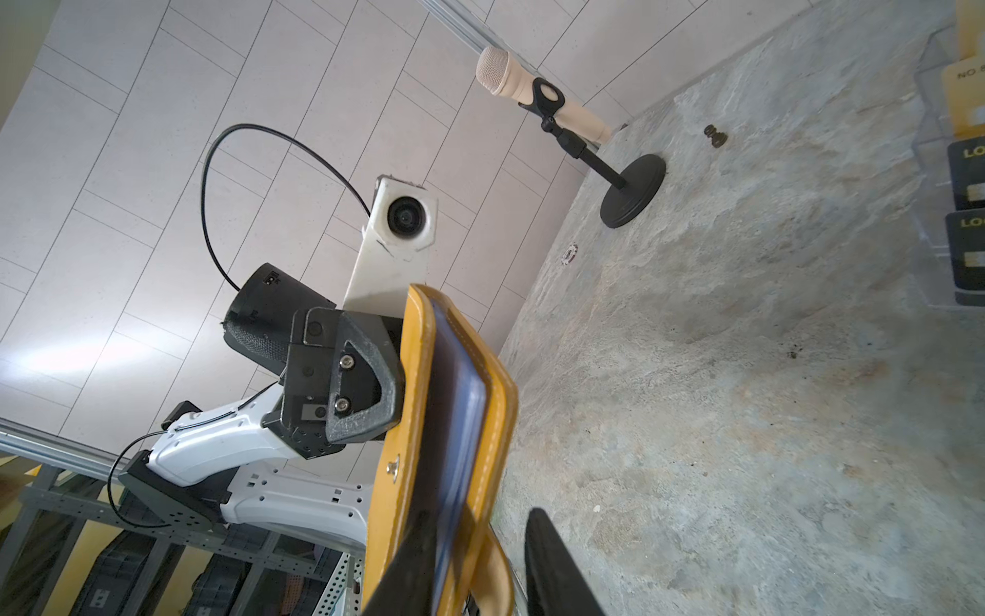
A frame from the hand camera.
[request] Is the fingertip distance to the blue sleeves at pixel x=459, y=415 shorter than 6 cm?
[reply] yep
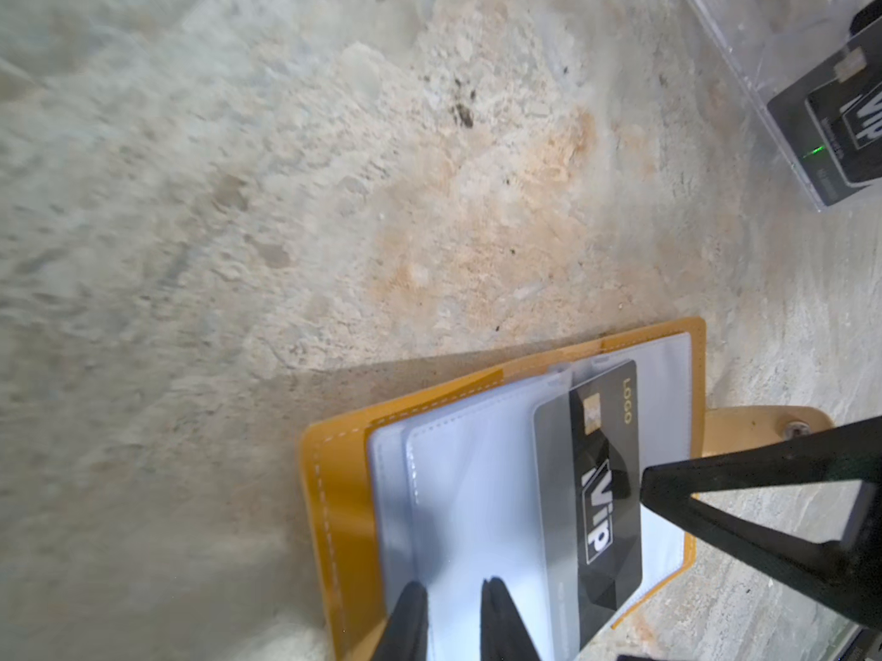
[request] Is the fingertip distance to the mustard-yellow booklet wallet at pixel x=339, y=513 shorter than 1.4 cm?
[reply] nope
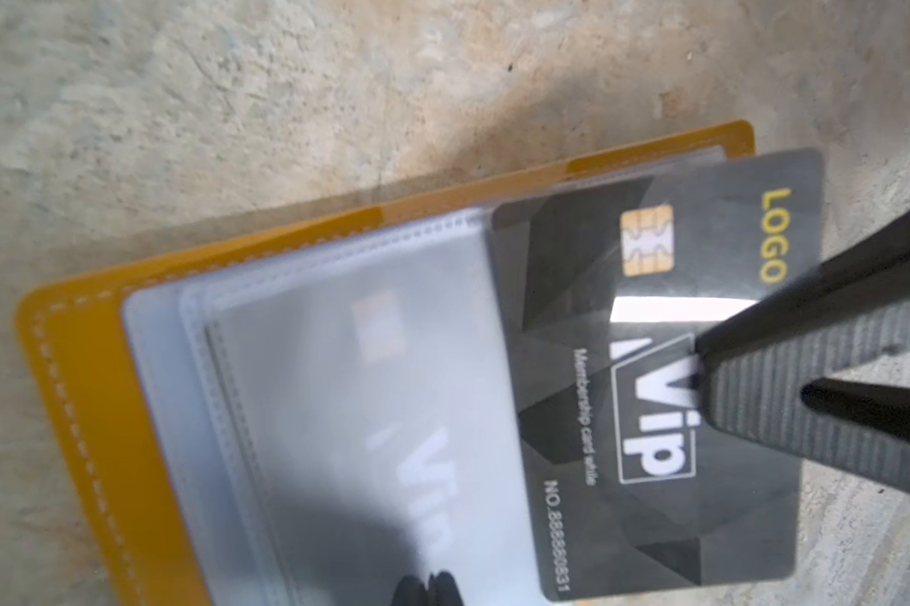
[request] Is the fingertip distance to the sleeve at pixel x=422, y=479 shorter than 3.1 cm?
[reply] yep
